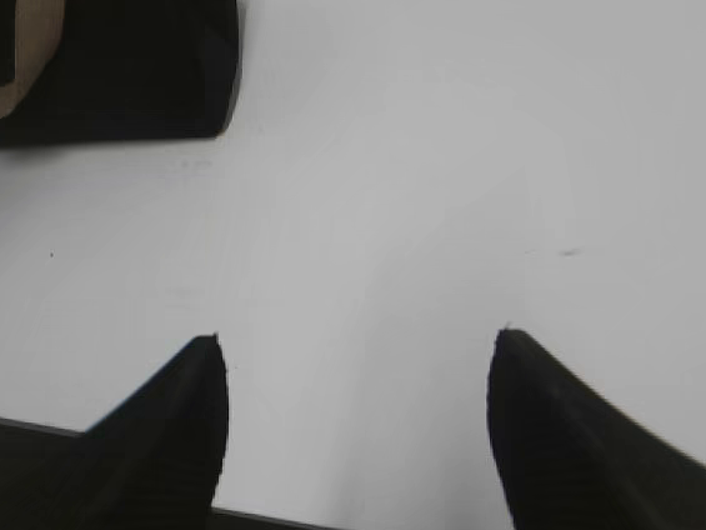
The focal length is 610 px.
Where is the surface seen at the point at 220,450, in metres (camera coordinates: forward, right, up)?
(0.116, -0.025, -0.034)

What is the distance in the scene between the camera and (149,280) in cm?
36.7

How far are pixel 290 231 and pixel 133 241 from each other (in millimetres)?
96

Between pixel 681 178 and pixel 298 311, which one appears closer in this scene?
pixel 298 311

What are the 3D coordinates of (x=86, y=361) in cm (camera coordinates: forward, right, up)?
(34.3, -14.6, -5.3)

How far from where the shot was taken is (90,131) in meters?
0.407

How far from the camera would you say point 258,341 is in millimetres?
347

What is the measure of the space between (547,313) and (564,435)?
0.283 m

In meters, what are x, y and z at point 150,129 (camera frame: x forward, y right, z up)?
(0.410, -0.134, 0.090)

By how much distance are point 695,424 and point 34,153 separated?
433mm

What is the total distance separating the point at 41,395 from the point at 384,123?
0.269 m

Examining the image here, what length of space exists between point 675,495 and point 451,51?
1.436 feet

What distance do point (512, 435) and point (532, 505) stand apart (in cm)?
1.2

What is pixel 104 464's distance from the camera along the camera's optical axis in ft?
0.251

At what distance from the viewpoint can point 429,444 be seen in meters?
0.319

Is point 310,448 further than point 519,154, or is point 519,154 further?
point 519,154

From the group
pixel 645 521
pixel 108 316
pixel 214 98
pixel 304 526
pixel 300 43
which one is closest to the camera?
pixel 645 521

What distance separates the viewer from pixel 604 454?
0.078 m

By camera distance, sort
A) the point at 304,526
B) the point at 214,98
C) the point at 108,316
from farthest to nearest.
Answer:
the point at 214,98
the point at 108,316
the point at 304,526

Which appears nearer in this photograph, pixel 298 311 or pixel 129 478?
pixel 129 478

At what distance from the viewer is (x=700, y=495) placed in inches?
2.70

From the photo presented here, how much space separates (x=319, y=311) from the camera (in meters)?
0.356

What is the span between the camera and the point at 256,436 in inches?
12.66
